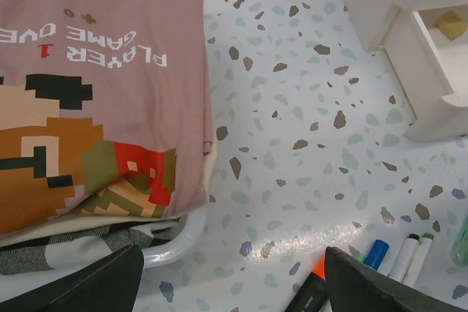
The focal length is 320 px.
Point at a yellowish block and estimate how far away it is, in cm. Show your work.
Position in the image: (453, 26)
Opposite edges: (442, 15), (461, 34)
Span in the image = sqrt((461 - 442)^2 + (34 - 15)^2) = 27 px
True span ≈ 3.3 cm
Distance from the camera = focal length * true span / span in the image = 320 * 3.3 / 27 = 39.1 cm
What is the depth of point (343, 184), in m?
0.36
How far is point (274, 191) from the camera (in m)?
0.35
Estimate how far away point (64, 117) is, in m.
0.21
